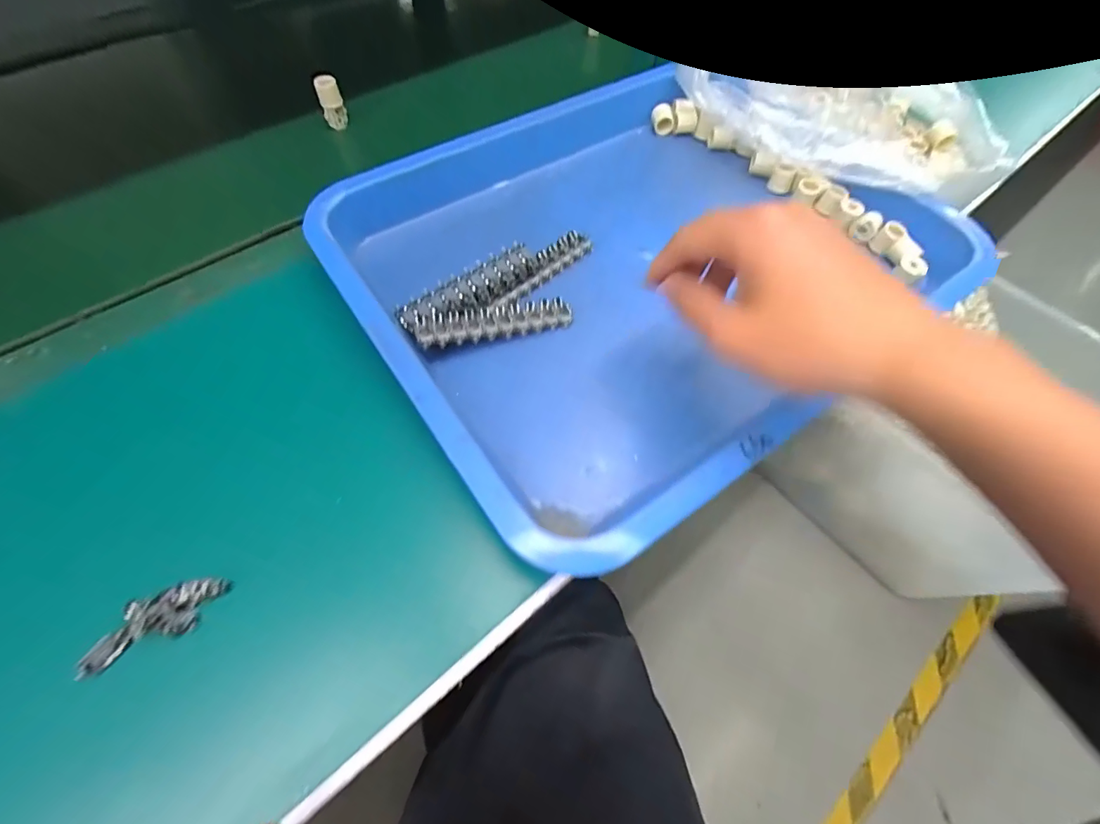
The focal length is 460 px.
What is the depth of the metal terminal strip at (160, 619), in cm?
23.6
